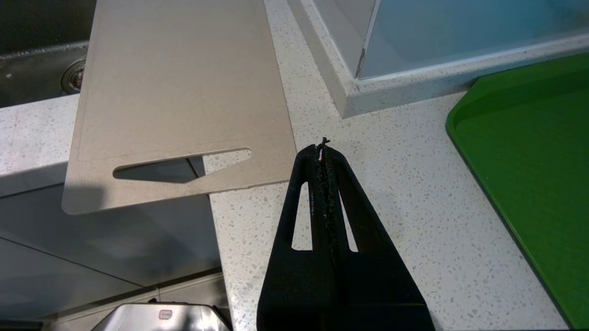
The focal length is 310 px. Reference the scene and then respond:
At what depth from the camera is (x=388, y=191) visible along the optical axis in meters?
0.34

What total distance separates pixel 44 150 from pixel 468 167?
485mm

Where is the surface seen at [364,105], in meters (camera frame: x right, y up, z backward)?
(0.082, 0.070, -0.369)

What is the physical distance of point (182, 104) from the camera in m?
0.38

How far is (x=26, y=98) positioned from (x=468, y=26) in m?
0.81

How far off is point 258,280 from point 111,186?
185 mm

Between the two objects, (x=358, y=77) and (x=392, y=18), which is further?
(x=358, y=77)

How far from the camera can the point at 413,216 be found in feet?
1.06

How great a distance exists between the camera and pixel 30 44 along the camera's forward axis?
2.247 ft

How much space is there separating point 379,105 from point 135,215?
0.42 meters

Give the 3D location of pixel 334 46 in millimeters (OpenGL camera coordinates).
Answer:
(47, 141, -372)

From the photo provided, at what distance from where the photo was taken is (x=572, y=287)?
292 mm

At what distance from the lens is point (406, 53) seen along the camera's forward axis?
13.26 inches

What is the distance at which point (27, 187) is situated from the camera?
1.209ft

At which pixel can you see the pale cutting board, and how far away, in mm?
(180, 93), 391 mm

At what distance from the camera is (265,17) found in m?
0.47

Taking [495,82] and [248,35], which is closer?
[495,82]

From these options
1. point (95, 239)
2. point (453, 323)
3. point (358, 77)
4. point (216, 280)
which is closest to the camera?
point (453, 323)

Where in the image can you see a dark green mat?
(536, 161)
